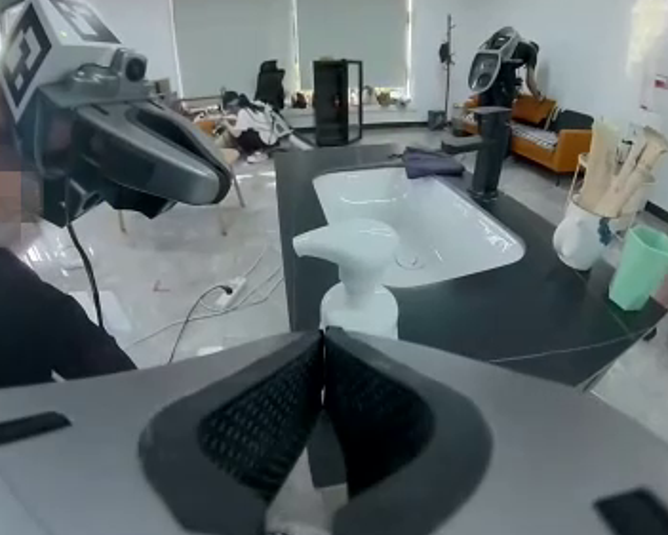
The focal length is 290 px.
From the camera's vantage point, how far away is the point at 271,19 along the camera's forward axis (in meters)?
2.864

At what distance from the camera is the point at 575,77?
2.080 m

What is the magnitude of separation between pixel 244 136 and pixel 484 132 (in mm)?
2751

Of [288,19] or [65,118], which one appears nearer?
[65,118]

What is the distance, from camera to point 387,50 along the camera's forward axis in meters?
3.290

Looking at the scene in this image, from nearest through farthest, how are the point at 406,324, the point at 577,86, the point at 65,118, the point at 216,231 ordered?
the point at 65,118, the point at 406,324, the point at 216,231, the point at 577,86

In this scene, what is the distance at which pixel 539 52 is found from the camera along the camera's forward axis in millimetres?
2377

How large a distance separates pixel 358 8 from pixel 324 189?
13.269 ft

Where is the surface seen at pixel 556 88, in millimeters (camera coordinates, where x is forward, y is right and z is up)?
(2367, 2628, 1872)

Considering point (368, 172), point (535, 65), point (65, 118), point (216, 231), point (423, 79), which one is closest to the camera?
point (65, 118)

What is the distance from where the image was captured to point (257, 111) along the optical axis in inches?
103.76

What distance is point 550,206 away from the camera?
200.8cm

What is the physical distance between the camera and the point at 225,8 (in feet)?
8.762

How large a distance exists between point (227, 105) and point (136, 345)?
2.533 m

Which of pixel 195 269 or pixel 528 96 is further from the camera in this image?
pixel 528 96

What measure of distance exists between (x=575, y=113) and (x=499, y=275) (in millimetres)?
3380

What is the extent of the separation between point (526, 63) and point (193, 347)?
13.391ft

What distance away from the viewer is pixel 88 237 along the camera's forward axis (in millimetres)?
1752

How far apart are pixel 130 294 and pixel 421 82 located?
4371mm

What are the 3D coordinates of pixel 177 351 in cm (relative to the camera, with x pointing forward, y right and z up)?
(114.3, -63.9, -37.5)

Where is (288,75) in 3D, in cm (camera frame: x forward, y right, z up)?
(333.3, -64.8, 262.8)

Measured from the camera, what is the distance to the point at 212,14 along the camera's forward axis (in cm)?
268.4

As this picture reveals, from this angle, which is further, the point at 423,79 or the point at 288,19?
the point at 423,79
